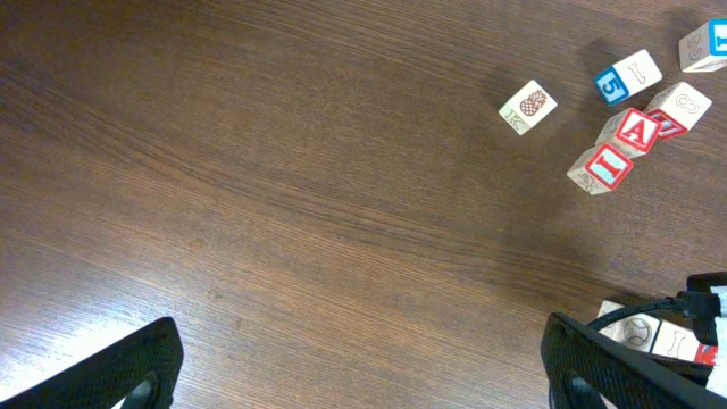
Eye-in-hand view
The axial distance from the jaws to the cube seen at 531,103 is 25 centimetres.
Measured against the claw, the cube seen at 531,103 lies right.
